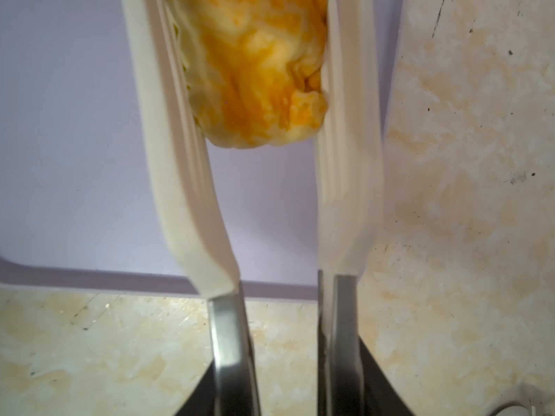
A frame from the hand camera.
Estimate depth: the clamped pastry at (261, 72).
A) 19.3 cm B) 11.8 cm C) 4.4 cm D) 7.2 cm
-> D) 7.2 cm
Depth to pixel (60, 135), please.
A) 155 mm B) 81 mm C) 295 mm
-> A) 155 mm
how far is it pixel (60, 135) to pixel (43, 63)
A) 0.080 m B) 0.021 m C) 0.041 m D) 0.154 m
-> C) 0.041 m
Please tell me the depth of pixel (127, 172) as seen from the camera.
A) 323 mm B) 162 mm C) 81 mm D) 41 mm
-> B) 162 mm
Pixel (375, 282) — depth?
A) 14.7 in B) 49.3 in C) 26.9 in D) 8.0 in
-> D) 8.0 in
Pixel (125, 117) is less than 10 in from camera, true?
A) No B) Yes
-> B) Yes
